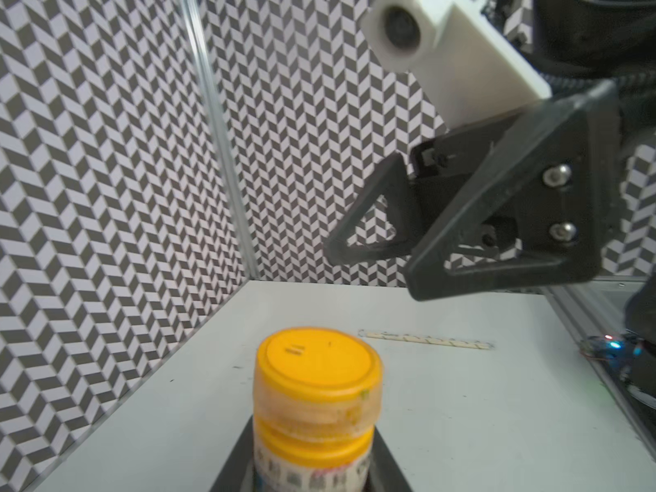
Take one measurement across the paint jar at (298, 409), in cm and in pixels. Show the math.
Real span ≈ 3.1 cm
Opposite edges: (253, 409), (380, 409)
Span in pixels = 380 - 253 = 127 px
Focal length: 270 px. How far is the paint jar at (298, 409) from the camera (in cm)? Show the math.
Distance = focal length · real span / span in pixels = 270 · 3.1 / 127 = 6.6 cm
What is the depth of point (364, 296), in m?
0.631
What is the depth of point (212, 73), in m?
0.635
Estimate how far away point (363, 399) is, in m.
0.063
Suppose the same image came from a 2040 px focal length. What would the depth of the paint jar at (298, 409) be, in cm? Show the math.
Distance = focal length · real span / span in pixels = 2040 · 3.1 / 127 = 49.8 cm
